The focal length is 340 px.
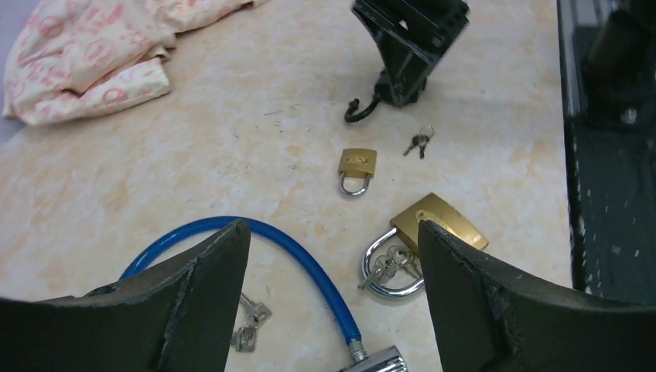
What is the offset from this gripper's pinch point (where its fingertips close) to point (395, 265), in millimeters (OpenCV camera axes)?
(52, 47, 129)

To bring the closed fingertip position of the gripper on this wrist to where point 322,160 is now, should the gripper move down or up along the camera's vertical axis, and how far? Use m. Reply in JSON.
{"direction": "up", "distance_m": 0.047}

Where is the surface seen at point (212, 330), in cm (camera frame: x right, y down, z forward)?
(-3.8, 4.5, 10.4)

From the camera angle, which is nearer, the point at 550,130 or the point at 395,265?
the point at 395,265

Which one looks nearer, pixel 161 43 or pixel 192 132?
pixel 192 132

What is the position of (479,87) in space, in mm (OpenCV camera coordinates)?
(179, -121, 408)

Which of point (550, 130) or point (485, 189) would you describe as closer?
point (485, 189)

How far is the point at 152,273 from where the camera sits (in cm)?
9.0

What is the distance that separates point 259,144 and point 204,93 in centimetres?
15.4

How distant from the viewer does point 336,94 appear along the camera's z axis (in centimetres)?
43.8

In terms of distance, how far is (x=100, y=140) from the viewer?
44.5cm

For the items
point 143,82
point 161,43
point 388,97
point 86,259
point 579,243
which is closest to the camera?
point 579,243

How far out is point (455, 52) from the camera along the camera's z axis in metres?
0.46

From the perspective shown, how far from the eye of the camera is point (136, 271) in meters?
0.30

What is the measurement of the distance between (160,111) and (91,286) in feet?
0.84

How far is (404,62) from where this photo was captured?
342 mm

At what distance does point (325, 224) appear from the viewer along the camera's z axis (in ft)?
1.04

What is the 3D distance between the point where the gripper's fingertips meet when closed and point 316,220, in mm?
173

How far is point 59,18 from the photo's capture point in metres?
0.47

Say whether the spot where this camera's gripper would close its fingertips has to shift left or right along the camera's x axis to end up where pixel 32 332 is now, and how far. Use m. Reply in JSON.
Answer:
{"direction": "left", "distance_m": 0.042}

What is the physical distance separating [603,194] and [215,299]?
1.101ft

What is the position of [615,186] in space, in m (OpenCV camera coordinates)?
(0.252, 0.000, 0.296)

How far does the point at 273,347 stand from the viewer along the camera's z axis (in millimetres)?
255

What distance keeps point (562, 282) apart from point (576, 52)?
0.32m

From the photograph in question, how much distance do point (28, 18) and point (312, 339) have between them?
621 millimetres

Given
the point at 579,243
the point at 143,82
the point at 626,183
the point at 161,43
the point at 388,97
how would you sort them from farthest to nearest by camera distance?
1. the point at 161,43
2. the point at 143,82
3. the point at 388,97
4. the point at 626,183
5. the point at 579,243

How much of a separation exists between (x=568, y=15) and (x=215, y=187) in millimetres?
536
